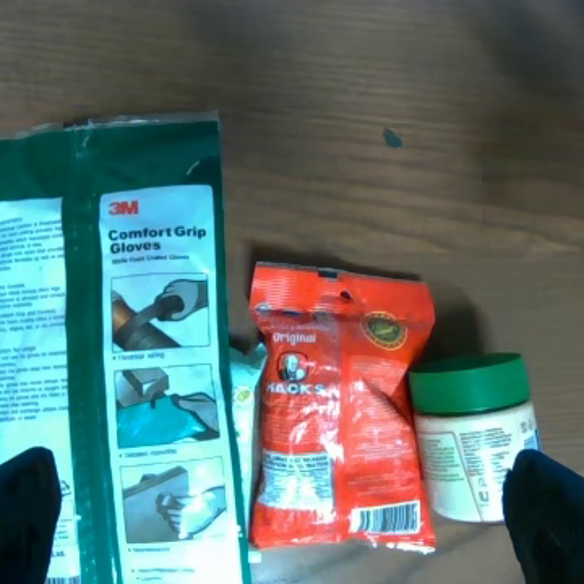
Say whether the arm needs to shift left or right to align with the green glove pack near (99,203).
left

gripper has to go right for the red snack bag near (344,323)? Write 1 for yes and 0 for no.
1

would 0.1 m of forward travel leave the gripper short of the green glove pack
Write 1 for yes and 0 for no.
1

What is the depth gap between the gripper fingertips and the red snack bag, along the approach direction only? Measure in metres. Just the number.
0.193

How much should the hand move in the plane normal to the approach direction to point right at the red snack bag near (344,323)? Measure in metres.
0.038 right, then 0.076 down

